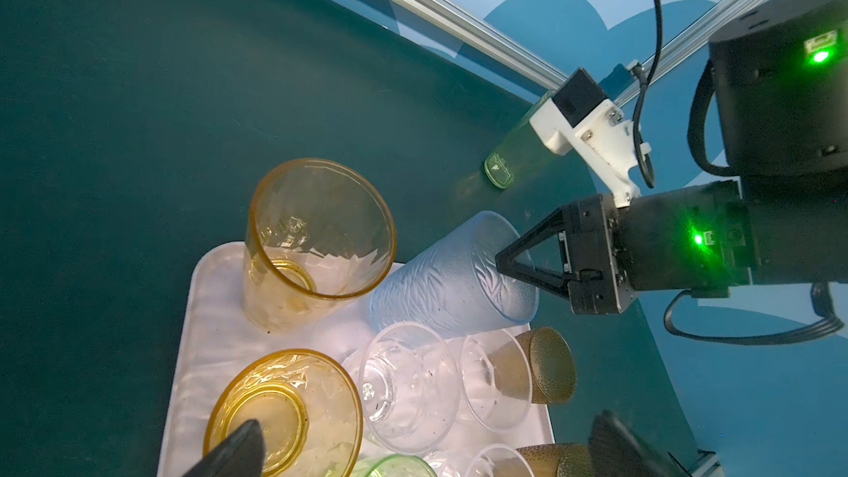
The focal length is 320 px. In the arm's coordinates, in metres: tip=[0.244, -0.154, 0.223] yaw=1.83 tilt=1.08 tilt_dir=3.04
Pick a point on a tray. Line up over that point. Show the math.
Tray: pixel (222, 343)
Where the gripper would land: (272, 436)
Offset right in the image ≈ -0.048 m
Offset up in the image ≈ 0.056 m
Image right, in the arm's axes = (cos(yaw), sin(yaw)) = (cos(1.83), sin(1.83)) = (-0.256, 0.967)
Image up, in the arm's axes = (-sin(yaw), cos(yaw)) = (-0.967, -0.256)
Move = offset right × image right + offset up × image up = -0.048 × (-0.256, 0.967) + 0.056 × (-0.967, -0.256) = (-0.042, -0.061) m
New position = tip + move = (0.244, -0.154) + (-0.042, -0.061) = (0.202, -0.215) m
Length of the move = √((-0.042)² + (-0.061)²) = 0.074 m
Lined up already (within 0.02 m)? 0.074 ≥ 0.02, so no
